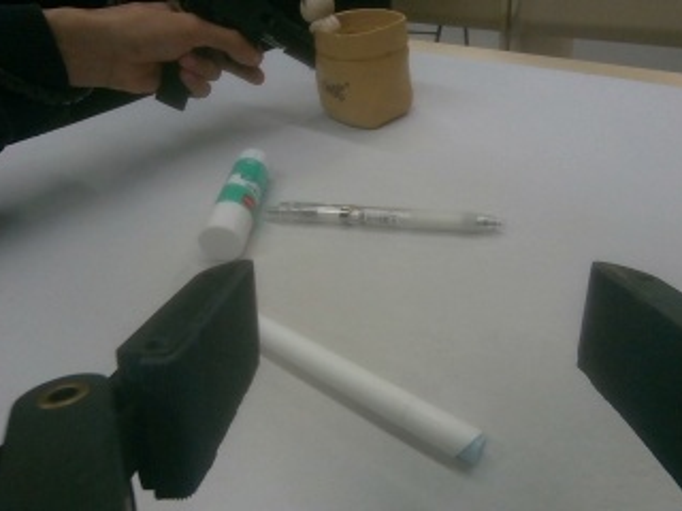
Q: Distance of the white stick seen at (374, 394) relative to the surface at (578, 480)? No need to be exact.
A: Approximately 0.08 meters.
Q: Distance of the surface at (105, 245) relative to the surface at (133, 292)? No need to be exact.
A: Approximately 0.06 meters.
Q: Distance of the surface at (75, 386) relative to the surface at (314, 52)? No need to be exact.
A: Approximately 0.37 meters.
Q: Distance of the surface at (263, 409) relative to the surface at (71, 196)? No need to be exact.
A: Approximately 0.27 meters.
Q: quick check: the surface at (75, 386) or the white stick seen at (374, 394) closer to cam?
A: Should be the surface at (75, 386).
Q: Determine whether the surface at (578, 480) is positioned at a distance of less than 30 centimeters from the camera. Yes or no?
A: yes
